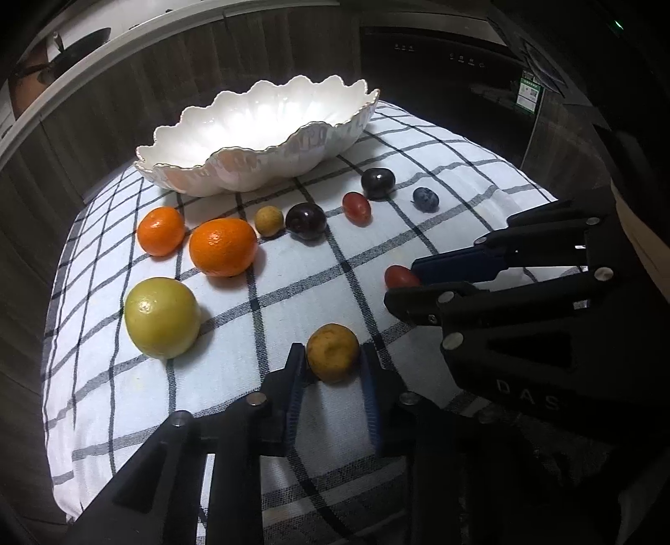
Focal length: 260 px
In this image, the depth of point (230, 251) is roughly 14.3 centimetres.
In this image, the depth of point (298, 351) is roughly 11.0 centimetres.
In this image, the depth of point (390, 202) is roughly 19.8 centimetres.
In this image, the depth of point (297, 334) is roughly 13.9 centimetres.
